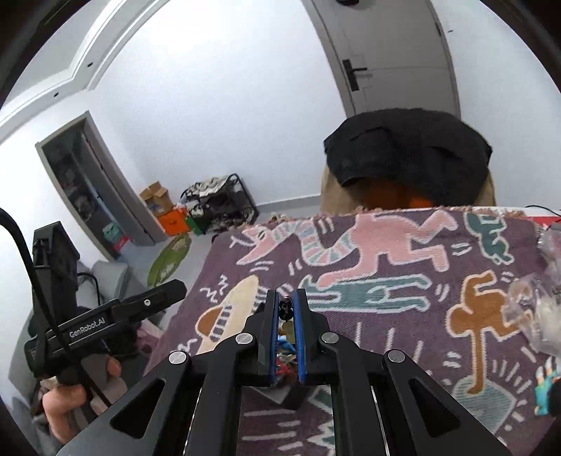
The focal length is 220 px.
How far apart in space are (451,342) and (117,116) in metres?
2.91

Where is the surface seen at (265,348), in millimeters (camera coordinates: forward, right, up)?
(75, -7, -41)

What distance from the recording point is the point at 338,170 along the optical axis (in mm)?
529

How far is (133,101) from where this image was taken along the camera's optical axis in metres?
1.42

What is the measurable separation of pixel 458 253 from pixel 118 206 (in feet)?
10.57

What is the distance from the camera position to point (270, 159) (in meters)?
1.69

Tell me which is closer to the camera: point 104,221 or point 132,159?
point 132,159

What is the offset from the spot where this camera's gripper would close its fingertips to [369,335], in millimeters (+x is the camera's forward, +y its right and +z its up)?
(133, 117, -92)

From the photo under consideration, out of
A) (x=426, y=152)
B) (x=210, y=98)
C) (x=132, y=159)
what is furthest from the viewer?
(x=132, y=159)

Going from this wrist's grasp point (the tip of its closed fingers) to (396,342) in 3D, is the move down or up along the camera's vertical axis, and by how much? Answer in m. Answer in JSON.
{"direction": "down", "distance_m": 0.098}

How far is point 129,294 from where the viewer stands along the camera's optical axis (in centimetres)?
121.0

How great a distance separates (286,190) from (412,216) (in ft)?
5.28

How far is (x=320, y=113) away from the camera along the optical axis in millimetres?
1328

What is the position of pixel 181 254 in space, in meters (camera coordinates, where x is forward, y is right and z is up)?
(2.105, -1.080, -0.135)

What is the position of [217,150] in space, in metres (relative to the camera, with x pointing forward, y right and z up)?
(1.724, -0.579, 0.805)

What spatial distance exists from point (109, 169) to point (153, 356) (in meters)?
2.61

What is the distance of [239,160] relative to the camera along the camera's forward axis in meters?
1.76

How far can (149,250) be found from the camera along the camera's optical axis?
8.376ft

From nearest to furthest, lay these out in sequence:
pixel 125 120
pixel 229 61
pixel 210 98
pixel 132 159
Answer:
pixel 229 61
pixel 210 98
pixel 125 120
pixel 132 159

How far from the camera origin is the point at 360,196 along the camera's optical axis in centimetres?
56.2

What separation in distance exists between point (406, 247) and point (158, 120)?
221.7cm

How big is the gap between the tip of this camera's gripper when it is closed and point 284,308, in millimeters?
5

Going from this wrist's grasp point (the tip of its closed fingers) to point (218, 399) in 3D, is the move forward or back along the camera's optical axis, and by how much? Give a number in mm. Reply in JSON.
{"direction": "back", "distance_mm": 83}

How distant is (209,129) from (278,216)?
0.98 metres

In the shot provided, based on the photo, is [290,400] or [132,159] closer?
[290,400]

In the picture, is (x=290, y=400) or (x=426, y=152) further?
(x=426, y=152)

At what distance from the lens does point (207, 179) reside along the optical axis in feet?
6.47
